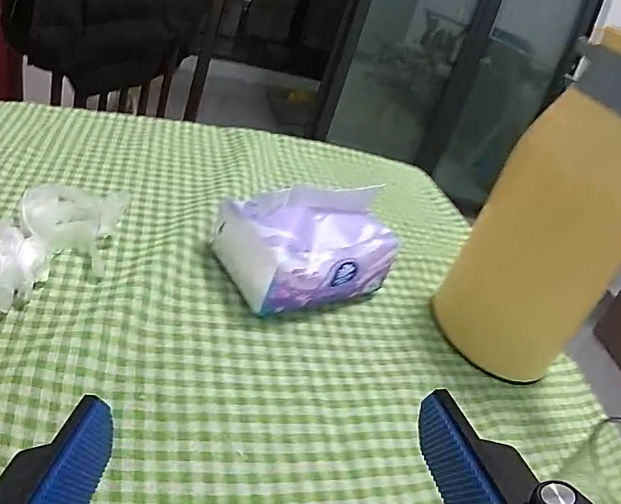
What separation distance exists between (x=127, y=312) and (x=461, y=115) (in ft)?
7.431

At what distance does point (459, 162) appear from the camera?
97.42 inches

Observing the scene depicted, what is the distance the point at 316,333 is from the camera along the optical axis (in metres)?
0.388

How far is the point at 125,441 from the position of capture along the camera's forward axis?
0.256 metres

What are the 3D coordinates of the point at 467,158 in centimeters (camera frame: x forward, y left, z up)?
(246.2, -81.8, 48.6)

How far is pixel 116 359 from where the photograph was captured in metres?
0.301

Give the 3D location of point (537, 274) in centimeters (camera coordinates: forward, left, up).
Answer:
(36.8, -18.3, -1.7)

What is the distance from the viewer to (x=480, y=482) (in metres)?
0.086

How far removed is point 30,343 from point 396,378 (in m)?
0.266

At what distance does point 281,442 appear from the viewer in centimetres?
29.1

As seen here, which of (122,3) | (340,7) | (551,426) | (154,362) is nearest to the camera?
(154,362)

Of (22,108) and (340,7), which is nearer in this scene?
(22,108)

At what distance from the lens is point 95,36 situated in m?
0.873

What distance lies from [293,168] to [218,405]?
387 mm

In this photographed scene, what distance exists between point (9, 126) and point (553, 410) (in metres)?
0.667

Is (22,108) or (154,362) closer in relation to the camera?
(154,362)

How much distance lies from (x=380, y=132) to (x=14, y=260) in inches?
83.70

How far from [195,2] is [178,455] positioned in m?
0.956

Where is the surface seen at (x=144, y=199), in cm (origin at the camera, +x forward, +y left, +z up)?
(46.6, 16.2, 5.3)

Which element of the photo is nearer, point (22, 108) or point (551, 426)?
point (551, 426)

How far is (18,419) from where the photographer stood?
238 mm

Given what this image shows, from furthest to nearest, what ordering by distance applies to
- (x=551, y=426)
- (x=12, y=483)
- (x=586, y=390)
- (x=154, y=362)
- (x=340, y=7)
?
(x=340, y=7), (x=586, y=390), (x=551, y=426), (x=154, y=362), (x=12, y=483)

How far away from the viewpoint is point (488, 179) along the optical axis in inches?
101.43
